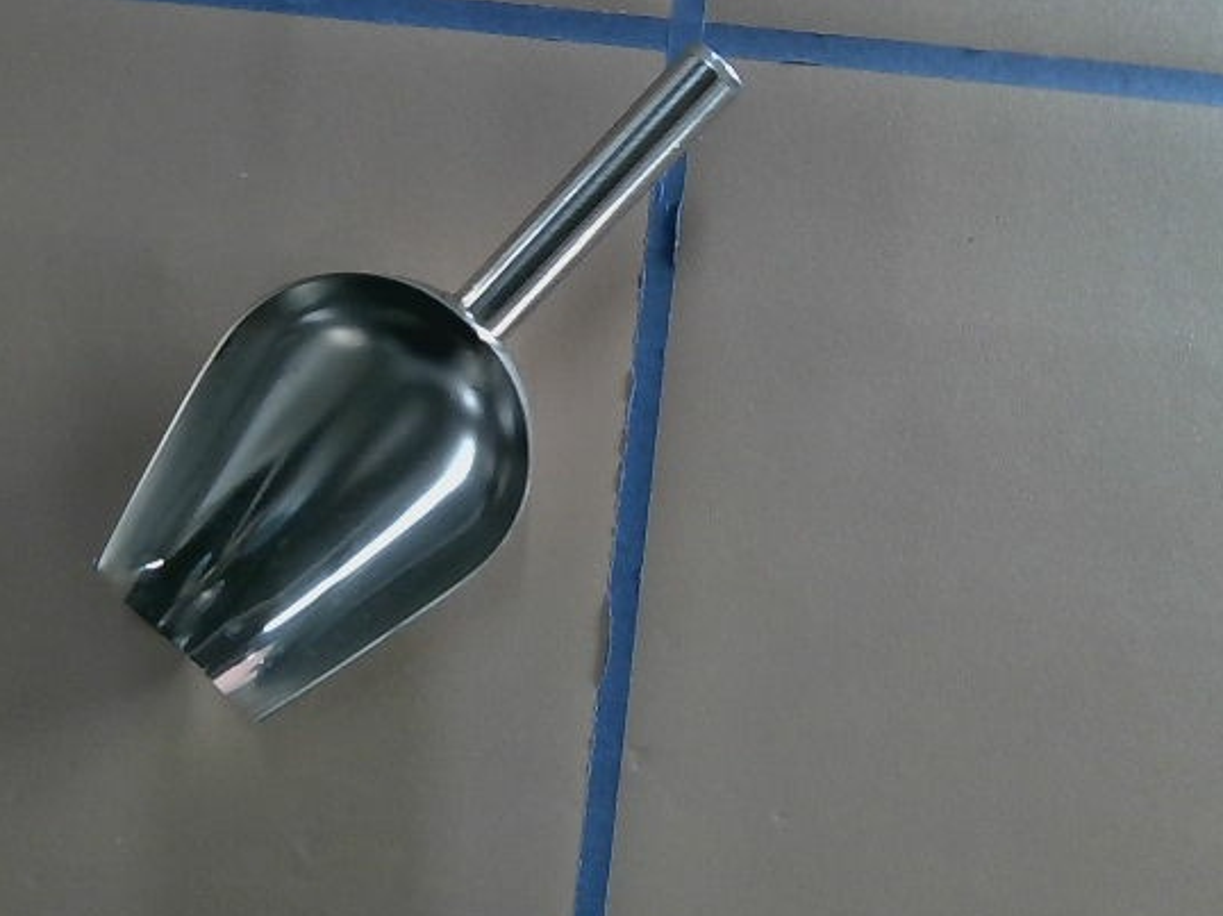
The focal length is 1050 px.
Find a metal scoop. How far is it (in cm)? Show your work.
Pixel: (339, 471)
Edge pixels: (166, 635), (731, 71)
Size in the image = √((731 - 166)² + (635 - 71)²) = 798 px
Real size ≈ 23.4 cm
Depth = focal length · real size / size in the image = 1050 · 23.4 / 798 = 30.8 cm
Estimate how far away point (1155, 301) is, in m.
0.329
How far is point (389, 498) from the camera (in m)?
0.306
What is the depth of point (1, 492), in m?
0.338
